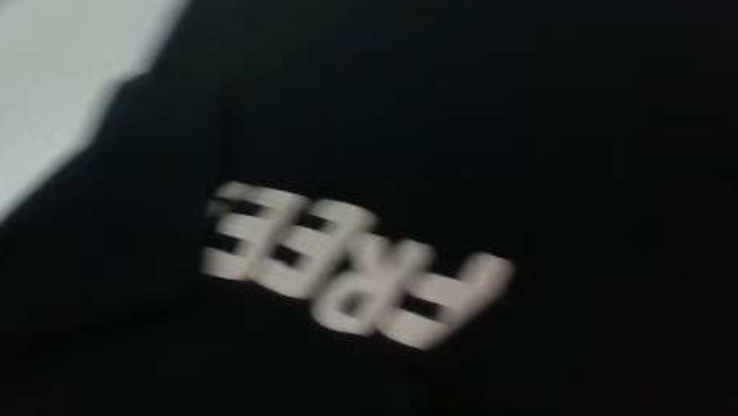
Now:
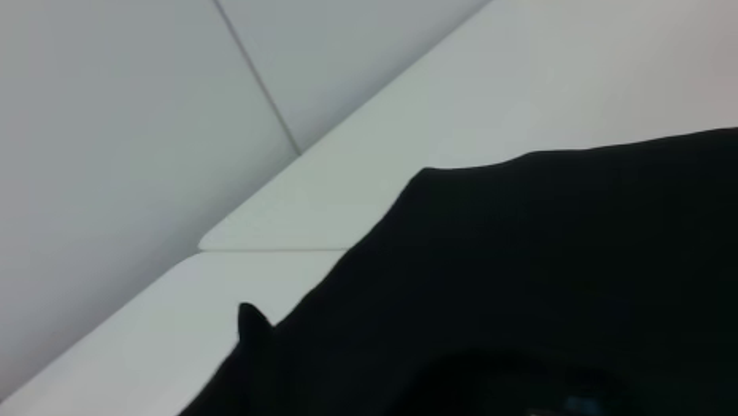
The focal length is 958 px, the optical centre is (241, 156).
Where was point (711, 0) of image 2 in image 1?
out of view
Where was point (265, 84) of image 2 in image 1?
out of view
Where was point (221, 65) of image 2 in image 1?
out of view
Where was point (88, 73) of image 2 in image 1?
out of view
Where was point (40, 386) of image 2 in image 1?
out of view
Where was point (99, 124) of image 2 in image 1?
out of view
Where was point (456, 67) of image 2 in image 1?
out of view
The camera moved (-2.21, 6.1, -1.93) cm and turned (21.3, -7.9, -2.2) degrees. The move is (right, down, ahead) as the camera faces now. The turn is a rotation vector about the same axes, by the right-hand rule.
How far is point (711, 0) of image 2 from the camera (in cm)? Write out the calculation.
Same point in image 1: out of view, so can't triangulate
Estimated depth ≈ 78.9 cm
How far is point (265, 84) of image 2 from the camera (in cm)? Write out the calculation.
Same point in image 1: out of view, so can't triangulate
Estimated depth ≈ 102.3 cm
